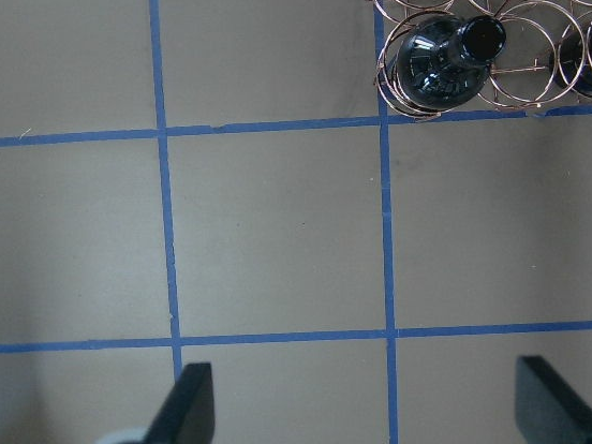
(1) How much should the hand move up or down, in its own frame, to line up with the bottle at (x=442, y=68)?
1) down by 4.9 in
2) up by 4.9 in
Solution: 2) up by 4.9 in
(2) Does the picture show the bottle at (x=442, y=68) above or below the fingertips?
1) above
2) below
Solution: 1) above
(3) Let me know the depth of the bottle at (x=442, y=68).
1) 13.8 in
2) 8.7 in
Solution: 1) 13.8 in
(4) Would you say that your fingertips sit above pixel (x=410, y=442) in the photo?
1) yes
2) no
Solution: 1) yes
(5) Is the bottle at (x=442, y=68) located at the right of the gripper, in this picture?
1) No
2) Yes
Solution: 2) Yes
